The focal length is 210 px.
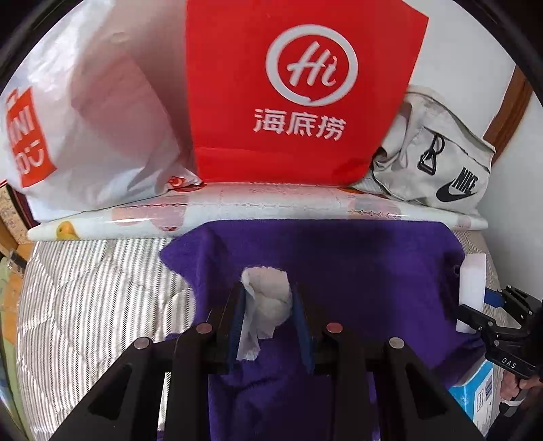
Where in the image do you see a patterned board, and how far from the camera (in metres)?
(238, 207), 0.190 metres

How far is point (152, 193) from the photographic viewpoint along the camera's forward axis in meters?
0.19

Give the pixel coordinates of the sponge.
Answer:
[470, 292]

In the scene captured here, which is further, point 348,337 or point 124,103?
point 124,103

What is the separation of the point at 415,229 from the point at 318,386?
21.5cm

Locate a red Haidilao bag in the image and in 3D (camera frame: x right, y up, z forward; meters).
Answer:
(299,92), at (0.029, 0.133, 0.160)

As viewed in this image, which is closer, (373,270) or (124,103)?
(124,103)

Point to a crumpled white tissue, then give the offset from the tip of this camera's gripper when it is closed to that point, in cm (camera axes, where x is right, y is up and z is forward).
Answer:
(268, 299), offset (0.0, -0.3, -1.2)

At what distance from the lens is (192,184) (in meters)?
0.24

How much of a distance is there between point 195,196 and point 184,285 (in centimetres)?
8.7

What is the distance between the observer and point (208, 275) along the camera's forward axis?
0.500ft

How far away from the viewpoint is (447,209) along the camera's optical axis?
0.26 metres

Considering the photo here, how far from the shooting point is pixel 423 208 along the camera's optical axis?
0.796 feet

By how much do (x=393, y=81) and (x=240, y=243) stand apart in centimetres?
23.0

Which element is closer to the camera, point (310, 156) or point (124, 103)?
point (124, 103)

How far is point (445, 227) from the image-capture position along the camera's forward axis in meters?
0.23

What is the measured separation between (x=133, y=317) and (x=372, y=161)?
1.247 feet

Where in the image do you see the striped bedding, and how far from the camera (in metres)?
[95, 292], 0.155 metres

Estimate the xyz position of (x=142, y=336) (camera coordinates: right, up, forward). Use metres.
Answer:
(-0.113, -0.091, 0.146)

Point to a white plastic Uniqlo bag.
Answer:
[85, 129]

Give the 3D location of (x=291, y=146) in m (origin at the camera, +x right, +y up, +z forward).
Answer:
(0.026, 0.097, 0.214)

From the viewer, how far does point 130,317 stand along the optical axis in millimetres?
152

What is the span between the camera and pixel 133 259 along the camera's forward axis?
18.3 cm
